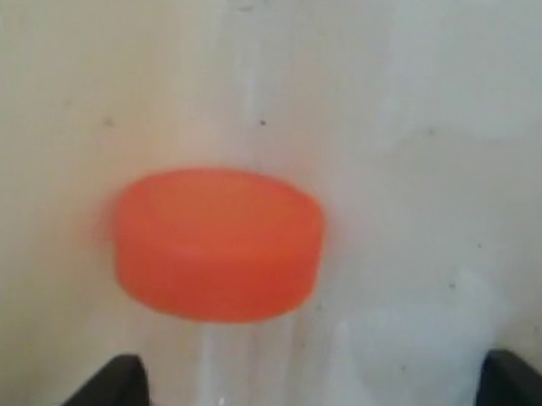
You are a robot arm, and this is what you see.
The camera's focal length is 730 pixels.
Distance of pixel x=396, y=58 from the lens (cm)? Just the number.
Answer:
11.3
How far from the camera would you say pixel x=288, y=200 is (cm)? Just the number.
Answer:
12.1
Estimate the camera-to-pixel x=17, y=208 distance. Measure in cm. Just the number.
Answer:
11.0
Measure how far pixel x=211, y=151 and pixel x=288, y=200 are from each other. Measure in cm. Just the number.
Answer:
1.7
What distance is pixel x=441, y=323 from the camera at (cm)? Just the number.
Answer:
12.3
